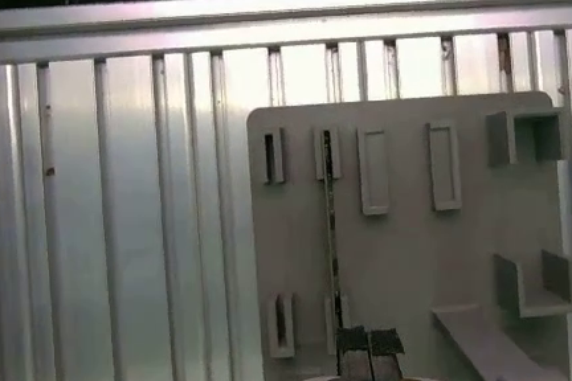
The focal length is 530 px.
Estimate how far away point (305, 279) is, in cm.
35.0
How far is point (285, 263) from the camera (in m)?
0.35
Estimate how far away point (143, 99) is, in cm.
35.9
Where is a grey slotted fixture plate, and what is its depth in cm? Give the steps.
Pixel: (430, 214)
Endpoints: (257, 265), (560, 247)
Apparent size = sqrt((560 - 257)**2 + (265 - 247)**2) = 304 px
Actual size ~ 20.5 cm
Depth = focal length * actual size / apparent size = 530 * 20.5 / 304 = 35.7 cm
